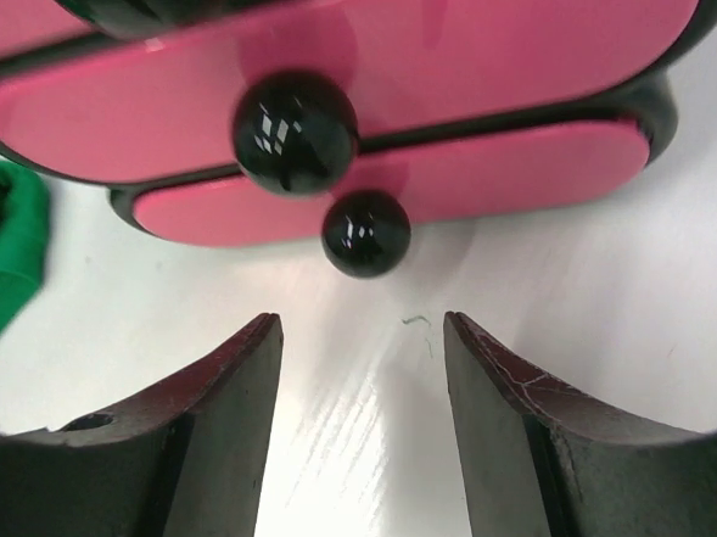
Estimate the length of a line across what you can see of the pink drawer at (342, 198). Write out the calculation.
Physical span ≈ 17.3 cm
Opposite edges: (146, 229), (649, 150)
Span in the image = √((649 - 146)² + (229 - 150)²) = 509 px
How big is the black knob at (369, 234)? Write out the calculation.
Physical span ≈ 2.8 cm
Opposite edges: (321, 234), (409, 234)
Span in the image = 409 - 321 = 88 px
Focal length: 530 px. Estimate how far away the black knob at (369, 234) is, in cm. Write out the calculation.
Depth = focal length × physical span / span in the image = 530 × 2.8 / 88 = 16.9 cm
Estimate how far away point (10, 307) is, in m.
0.26
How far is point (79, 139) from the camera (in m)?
0.14
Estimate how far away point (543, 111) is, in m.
0.14
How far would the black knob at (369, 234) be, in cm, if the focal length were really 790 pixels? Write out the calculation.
Depth = focal length × physical span / span in the image = 790 × 2.8 / 88 = 25.1 cm
